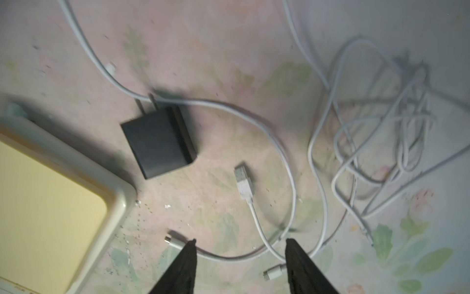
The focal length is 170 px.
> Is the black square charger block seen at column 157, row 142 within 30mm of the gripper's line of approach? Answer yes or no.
No.
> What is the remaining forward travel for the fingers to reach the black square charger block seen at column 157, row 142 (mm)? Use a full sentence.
Projected onto the approach axis, the distance from the fingertips to the black square charger block seen at column 157, row 142 comes to 68mm.
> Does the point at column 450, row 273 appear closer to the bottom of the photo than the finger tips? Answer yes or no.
Yes.
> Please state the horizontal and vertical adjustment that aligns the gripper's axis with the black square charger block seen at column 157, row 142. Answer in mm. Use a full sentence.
The alignment correction needed for the black square charger block seen at column 157, row 142 in the gripper frame is 70mm to the left and 31mm up.
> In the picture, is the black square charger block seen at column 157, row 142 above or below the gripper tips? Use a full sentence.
The black square charger block seen at column 157, row 142 appears above the gripper tips in the picture.
